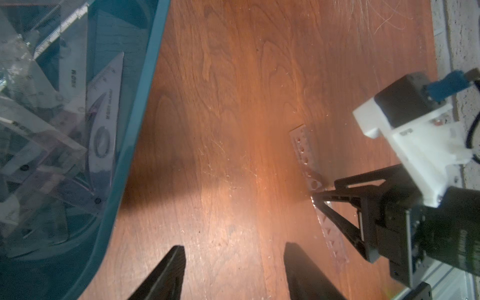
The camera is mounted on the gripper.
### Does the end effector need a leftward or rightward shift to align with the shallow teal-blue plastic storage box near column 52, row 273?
left

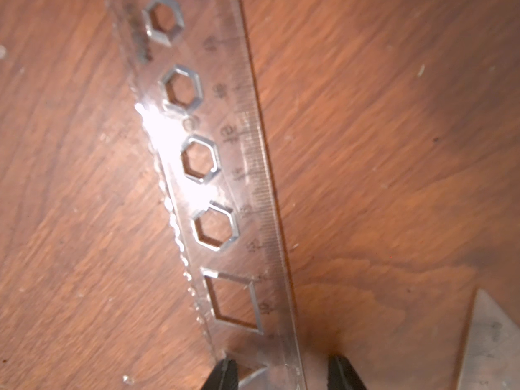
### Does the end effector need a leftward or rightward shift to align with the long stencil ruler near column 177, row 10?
left

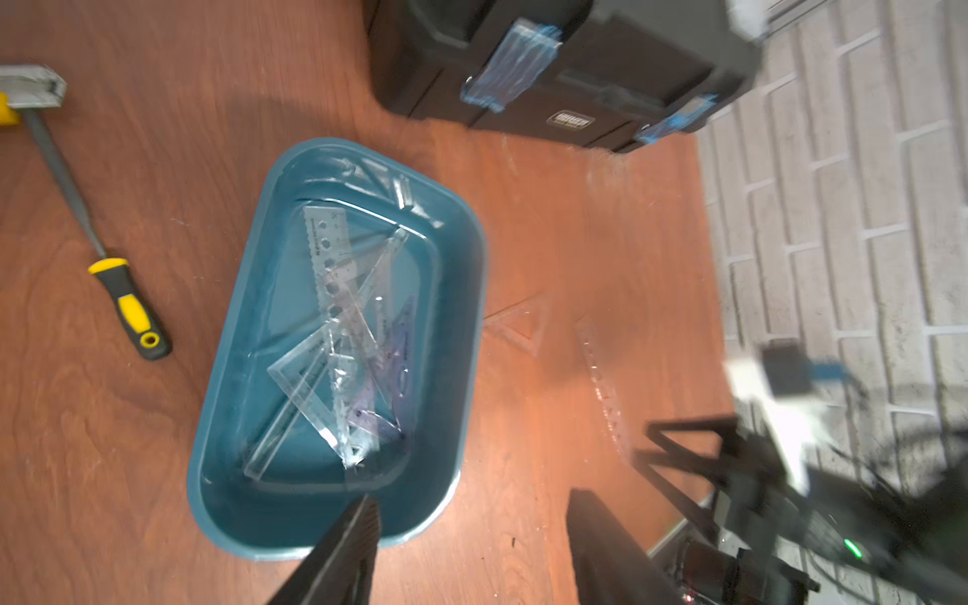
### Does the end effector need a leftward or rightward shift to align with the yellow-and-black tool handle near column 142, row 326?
left

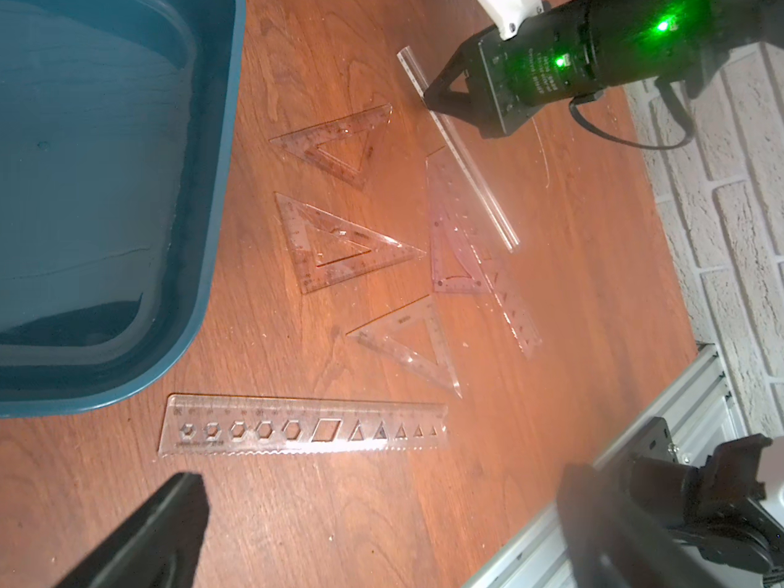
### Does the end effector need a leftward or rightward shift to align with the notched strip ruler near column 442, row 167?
right

